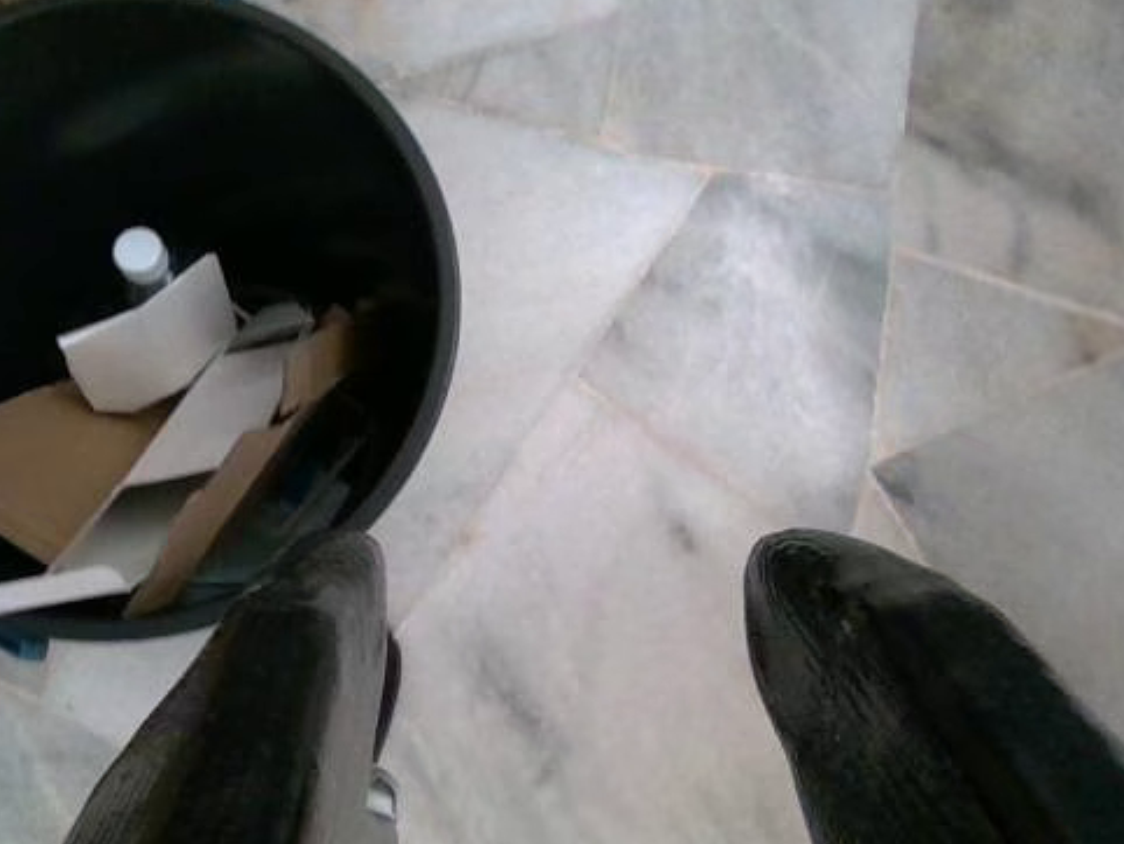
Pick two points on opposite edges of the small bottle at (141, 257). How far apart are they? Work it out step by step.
Physical size ~ 3.6 cm
Edge pixels: (127, 229), (156, 287)
Apparent size = sqrt((156 - 127)**2 + (287 - 229)**2) = 65 px
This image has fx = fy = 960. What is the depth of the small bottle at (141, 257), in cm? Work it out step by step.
Distance = focal length * physical size / apparent size = 960 * 3.6 / 65 = 53.2 cm
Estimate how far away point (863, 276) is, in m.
0.710
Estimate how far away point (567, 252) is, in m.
0.705
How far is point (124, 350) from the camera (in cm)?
57.9
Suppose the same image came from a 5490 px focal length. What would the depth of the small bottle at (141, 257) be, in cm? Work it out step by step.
Distance = focal length * physical size / apparent size = 5490 * 3.6 / 65 = 304.1 cm
